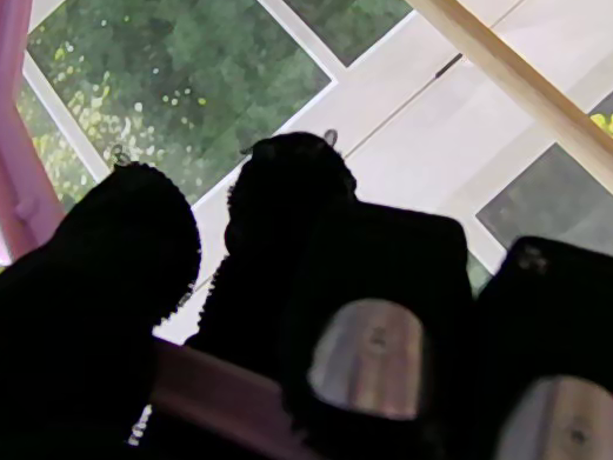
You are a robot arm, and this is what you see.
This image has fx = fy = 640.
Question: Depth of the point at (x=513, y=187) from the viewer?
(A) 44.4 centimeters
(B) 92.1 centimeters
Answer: A

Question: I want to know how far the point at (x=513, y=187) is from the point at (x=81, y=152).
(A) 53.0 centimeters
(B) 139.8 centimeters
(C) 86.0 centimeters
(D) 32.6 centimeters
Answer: D

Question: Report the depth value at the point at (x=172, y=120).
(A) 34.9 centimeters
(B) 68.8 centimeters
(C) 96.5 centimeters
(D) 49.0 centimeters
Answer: D

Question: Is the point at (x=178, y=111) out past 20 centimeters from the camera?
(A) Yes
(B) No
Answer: A

